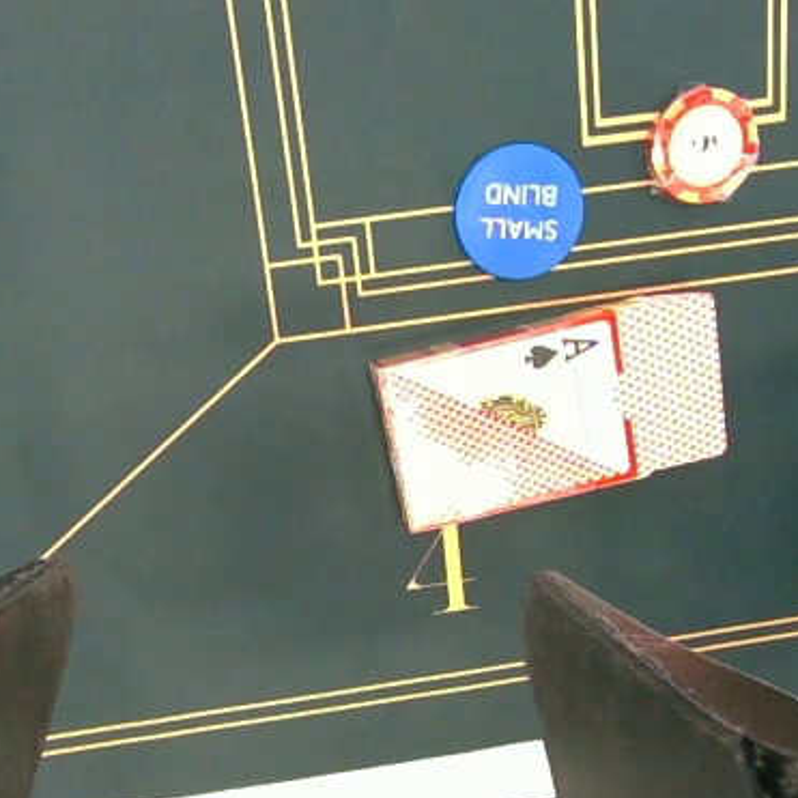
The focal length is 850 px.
Q: If the camera were level and pointing due south, would the blue disc be toward the west or east?
A: west
Q: Which way would you flick the blue disc, right or left from the camera's view, to widen its gap to the red-edged chip at 702,145?
A: left
Q: Would a gripper entering from the left border of the photo reach the red-edged chip at 702,145 sooner than one entering from the right border?
A: no
